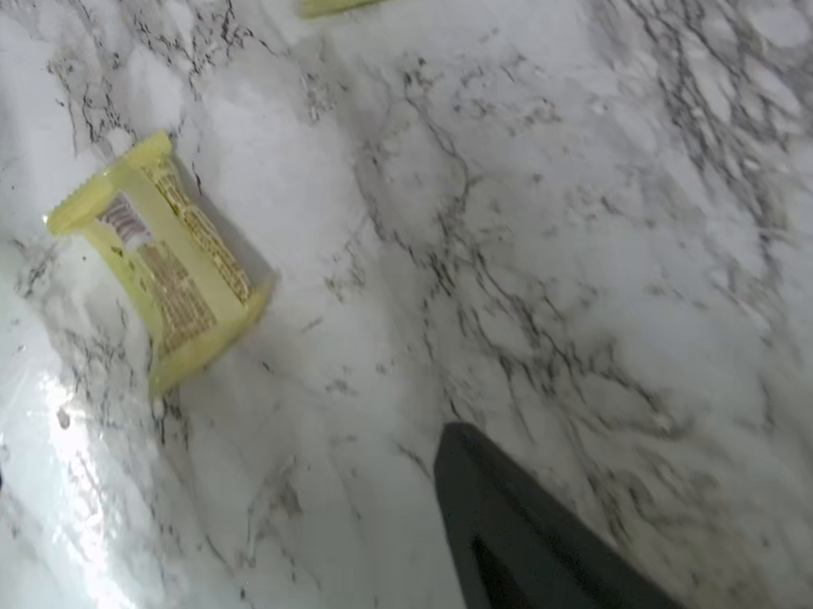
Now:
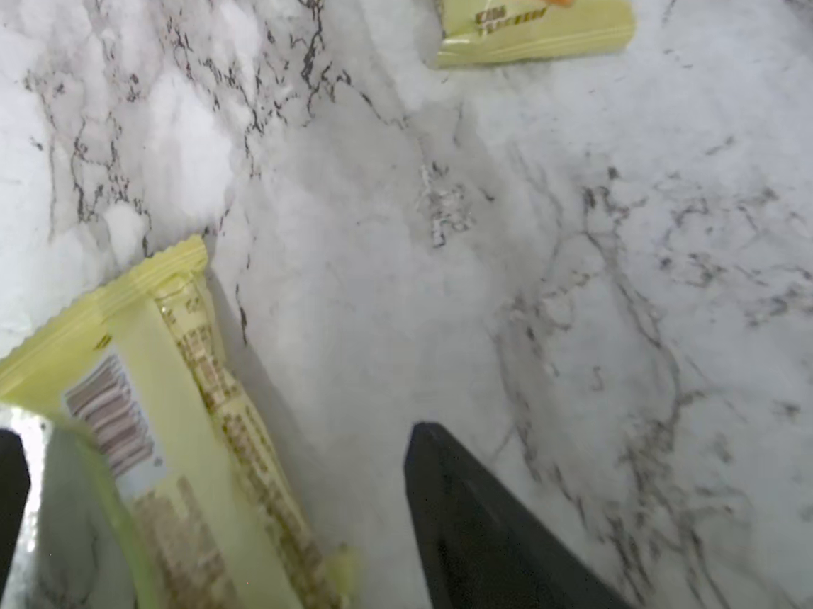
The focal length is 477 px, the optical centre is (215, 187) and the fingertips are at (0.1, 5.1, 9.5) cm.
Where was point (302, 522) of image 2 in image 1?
[231, 255]
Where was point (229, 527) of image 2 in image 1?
[190, 259]
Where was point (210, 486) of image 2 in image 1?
[179, 244]
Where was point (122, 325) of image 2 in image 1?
[123, 182]
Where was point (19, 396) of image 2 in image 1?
[68, 227]
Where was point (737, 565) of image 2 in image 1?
[505, 267]
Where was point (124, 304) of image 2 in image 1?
[123, 173]
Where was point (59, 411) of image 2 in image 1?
[91, 223]
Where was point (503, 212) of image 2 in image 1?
[354, 95]
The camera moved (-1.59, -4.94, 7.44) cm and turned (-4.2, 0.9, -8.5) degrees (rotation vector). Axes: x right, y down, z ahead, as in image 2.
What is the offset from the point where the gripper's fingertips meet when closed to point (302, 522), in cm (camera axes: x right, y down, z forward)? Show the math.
Match in image 1: (231, 255)
Lens distortion: small
With the camera's turn undone = (231, 255) rotated by (4.2, -0.9, 8.5) degrees = (216, 221)
Shift in y = 221 - 522 = -301 px
Pixels from centre = 221 - 187 = 34 px
Depth = (focal length * move down - pixels from centre * move ahead) / shift = (477 * (-4.94) - 34 * 7.44) / (-301) = (-2356.38 - 252.96) / (-301) = -2609.34 / (-301) = 8.7 cm
Right of the camera ~ 1.6 cm
Down from the camera ~ 5.7 cm
From the fingertips = (right, down, depth) - fingertips = (1.6, 5.7, 8.7) - (0.1, 5.1, 9.5) = (1.5, 0.6, -0.8) cm
Between the fingers? yes
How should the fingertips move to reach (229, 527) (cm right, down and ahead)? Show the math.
Match in image 1: (190, 259)
Lens distortion: small
With the camera's turn undone = (190, 259) rotated by (4.2, -0.9, 8.5) degrees = (175, 219)
Shift in y = 219 - 527 = -308 px
Pixels from centre = 219 - 187 = 32 px
Depth = (focal length * move down - pixels from centre * move ahead) / shift = (477 * (-4.94) - 32 * 7.44) / (-308) = (-2356.38 - 238.08) / (-308) = -2594.46 / (-308) = 8.4 cm
Right of the camera ~ 0.3 cm
Down from the camera ~ 5.6 cm
From the fingertips = (right, down, depth) - fingertips = (0.3, 5.6, 8.4) - (0.1, 5.1, 9.5) = (0.2, 0.5, -1.1) cm
Between the fingers? yes
